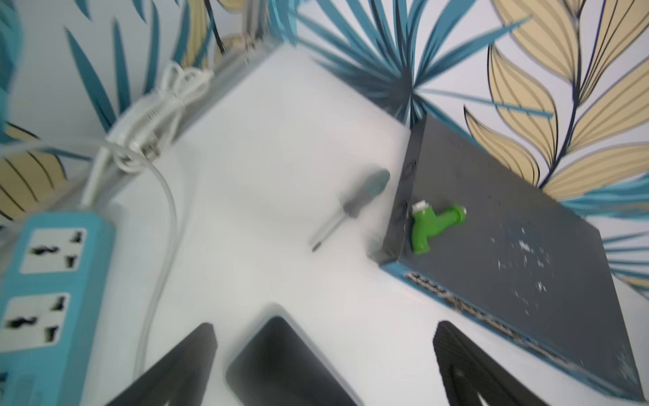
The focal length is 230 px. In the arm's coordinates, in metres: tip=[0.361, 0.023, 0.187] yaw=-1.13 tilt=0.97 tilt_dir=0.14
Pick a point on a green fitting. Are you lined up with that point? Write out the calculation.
Green fitting: at (431, 223)
Going straight down, the gripper lands at: (260, 322)
Offset right in the picture ~ 0.191 m
Offset up in the picture ~ 0.105 m
Picture right, in the arm's axes = (cos(yaw), sin(yaw)) = (cos(-1.13), sin(-1.13)) = (0.427, -0.904)
Picture up, in the arm's axes = (-sin(yaw), cos(yaw)) = (0.904, 0.427)
Move = offset right * picture right + offset up * picture up = 0.191 * (0.427, -0.904) + 0.105 * (0.904, 0.427) = (0.176, -0.128) m
Target = tip + move = (0.361, 0.023) + (0.176, -0.128) = (0.537, -0.105) m
Distance to move = sqrt(0.176**2 + (-0.128)**2) = 0.218 m
Lined up (within 0.02 m)? 0.218 >= 0.02, so no
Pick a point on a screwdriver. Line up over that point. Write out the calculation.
Screwdriver: at (373, 186)
Going straight down, the gripper lands at: (260, 322)
Offset right in the picture ~ 0.135 m
Offset up in the picture ~ 0.163 m
Picture right, in the arm's axes = (cos(yaw), sin(yaw)) = (cos(-1.13), sin(-1.13)) = (0.427, -0.904)
Picture up, in the arm's axes = (-sin(yaw), cos(yaw)) = (0.904, 0.427)
Move = offset right * picture right + offset up * picture up = 0.135 * (0.427, -0.904) + 0.163 * (0.904, 0.427) = (0.205, -0.052) m
Target = tip + move = (0.361, 0.023) + (0.205, -0.052) = (0.566, -0.029) m
Distance to move = sqrt(0.205**2 + (-0.052)**2) = 0.211 m
Lined up before the move (within 0.02 m)? 0.211 >= 0.02, so no
